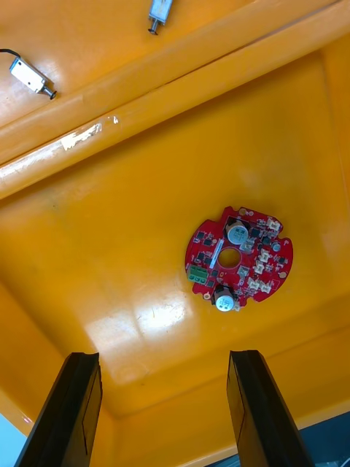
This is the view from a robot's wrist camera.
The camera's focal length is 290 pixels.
1. How wide is the round red circuit board at (262, 263) from the gripper's point of view? (Unit: cm) Roughly is fine.
I'd estimate 9 cm.
